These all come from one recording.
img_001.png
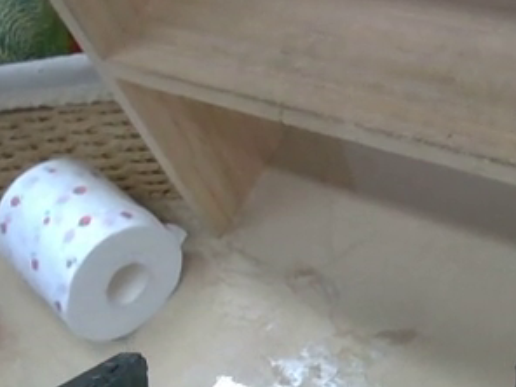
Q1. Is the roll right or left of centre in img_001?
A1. left

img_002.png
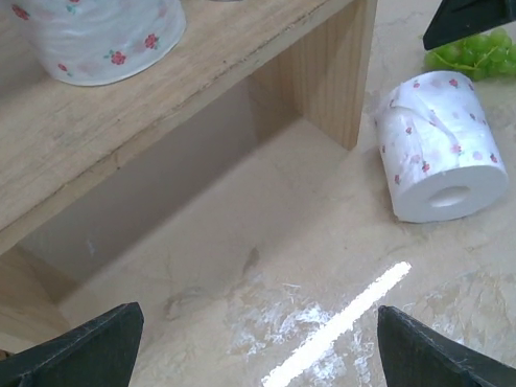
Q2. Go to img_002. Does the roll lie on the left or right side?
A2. right

